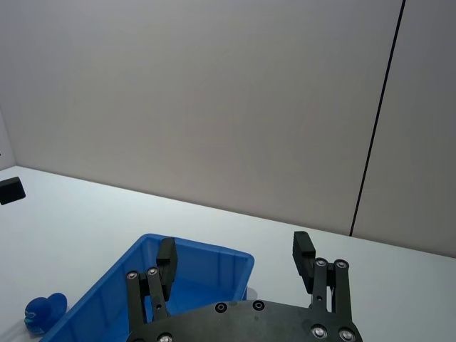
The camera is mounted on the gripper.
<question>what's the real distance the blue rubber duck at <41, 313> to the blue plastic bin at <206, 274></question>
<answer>Looks like 21.7 centimetres.</answer>
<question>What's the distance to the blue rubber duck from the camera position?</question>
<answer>Maybe 35.0 centimetres.</answer>
